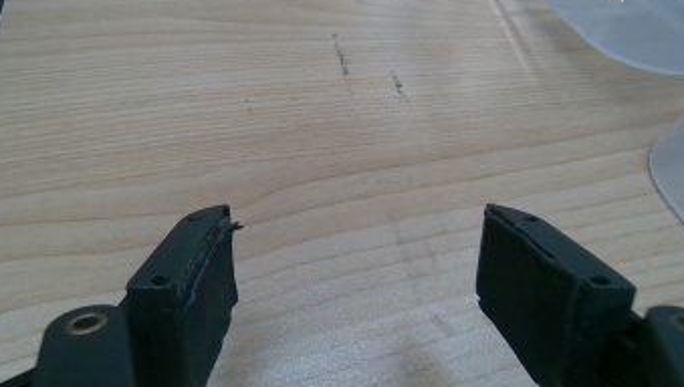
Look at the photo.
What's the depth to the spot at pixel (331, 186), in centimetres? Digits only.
15.3
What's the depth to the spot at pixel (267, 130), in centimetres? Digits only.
16.5
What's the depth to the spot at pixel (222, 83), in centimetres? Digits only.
17.7
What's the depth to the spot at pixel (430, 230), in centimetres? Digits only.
14.8
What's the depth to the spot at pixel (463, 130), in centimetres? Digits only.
17.6
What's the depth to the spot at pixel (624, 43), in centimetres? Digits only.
20.8
